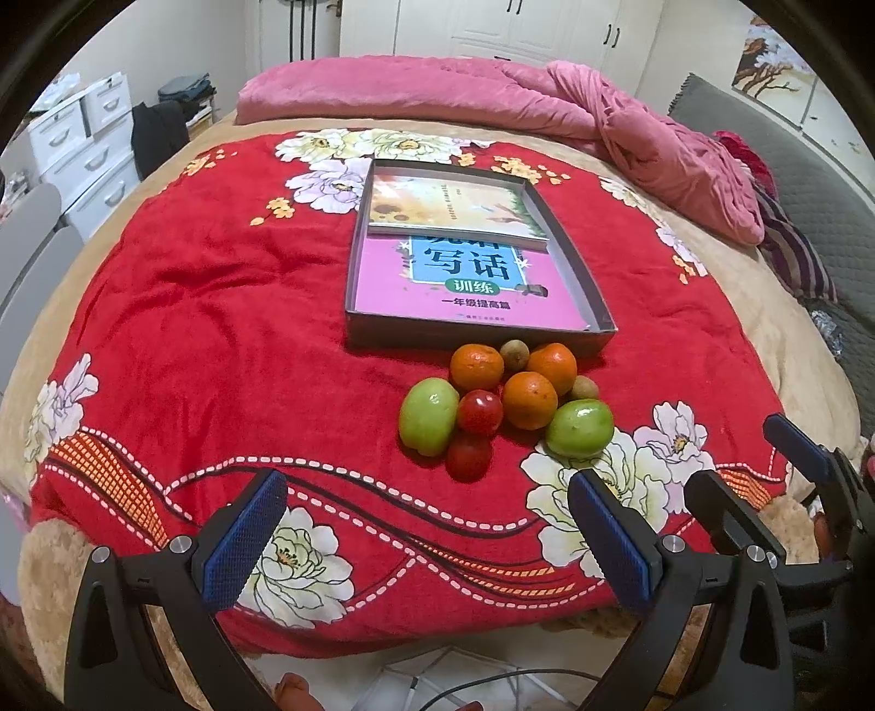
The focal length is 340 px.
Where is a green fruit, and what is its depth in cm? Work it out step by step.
Pixel: (428, 416)
Endpoints: (421, 455), (434, 377)
Span in the image = √((434 - 421)² + (455 - 377)²) = 79 px
Real span ≈ 5.2 cm
Depth = focal length · real span / span in the image = 340 · 5.2 / 79 = 22.4 cm
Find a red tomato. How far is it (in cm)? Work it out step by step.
Pixel: (480, 412)
Endpoints: (457, 408), (503, 417)
Span in the image = √((503 - 457)² + (417 - 408)²) = 47 px
Real span ≈ 2.9 cm
Depth = focal length · real span / span in the image = 340 · 2.9 / 47 = 21.0 cm
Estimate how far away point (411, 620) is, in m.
0.17
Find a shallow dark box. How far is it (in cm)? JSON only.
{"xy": [471, 337], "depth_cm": 25.1}
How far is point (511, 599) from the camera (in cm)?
18.5
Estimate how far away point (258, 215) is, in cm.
32.1
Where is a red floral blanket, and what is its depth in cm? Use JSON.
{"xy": [219, 307], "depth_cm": 24.7}
